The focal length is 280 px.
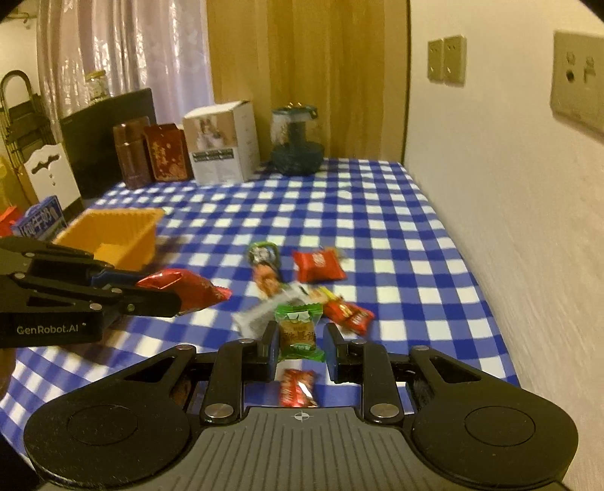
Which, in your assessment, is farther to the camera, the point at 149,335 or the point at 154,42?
the point at 154,42

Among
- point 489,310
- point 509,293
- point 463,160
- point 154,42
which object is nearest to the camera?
point 509,293

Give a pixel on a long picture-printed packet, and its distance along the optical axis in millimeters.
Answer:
(266,270), 350 millimeters

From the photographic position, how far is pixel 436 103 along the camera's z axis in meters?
0.450

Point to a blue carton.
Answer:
(40,221)

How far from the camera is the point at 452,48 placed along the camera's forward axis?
32.0 cm

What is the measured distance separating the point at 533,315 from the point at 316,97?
0.669 metres

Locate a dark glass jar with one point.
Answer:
(296,138)

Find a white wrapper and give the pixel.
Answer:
(261,315)

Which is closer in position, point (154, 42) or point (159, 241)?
point (159, 241)

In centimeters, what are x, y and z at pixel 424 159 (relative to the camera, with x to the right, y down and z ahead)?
(27.6, -22.7, 55.8)

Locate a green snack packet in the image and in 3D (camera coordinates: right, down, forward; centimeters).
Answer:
(300,332), at (0.0, 3.6, 14.2)

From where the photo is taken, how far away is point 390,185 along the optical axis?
0.601 m

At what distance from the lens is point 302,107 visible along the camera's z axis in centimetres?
57.1

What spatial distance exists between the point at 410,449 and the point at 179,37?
6.112ft

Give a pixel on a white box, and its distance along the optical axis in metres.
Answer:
(221,142), 0.587 metres

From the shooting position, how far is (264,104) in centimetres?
65.4

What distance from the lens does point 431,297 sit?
33.1 cm

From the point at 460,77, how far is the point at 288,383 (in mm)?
494

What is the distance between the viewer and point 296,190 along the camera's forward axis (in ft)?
1.957

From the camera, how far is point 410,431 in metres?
0.051

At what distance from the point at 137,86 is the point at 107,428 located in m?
1.956

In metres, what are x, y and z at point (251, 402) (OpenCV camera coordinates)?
(-0.046, 0.131, 0.238)
